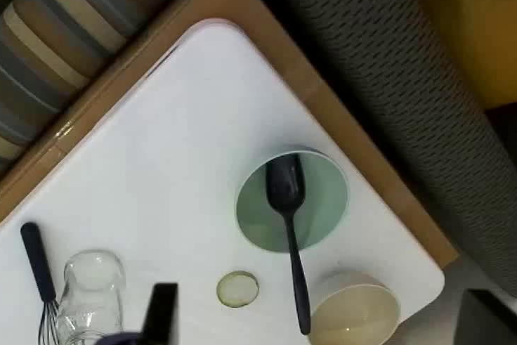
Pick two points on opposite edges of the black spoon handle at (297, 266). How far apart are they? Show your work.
Actual size: about 16.1 cm
Edge pixels: (291, 215), (306, 335)
Size in pixels = sqrt((306 - 291)^2 + (335 - 215)^2) = 121 px
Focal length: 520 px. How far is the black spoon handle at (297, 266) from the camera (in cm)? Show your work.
Depth = focal length * actual size / size in pixels = 520 * 16.1 / 121 = 69.2 cm
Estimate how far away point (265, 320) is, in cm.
86.0
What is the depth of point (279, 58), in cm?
65.3
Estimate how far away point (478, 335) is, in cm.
14.8
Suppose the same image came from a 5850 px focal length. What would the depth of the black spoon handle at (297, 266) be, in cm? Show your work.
Depth = focal length * actual size / size in pixels = 5850 * 16.1 / 121 = 778.4 cm
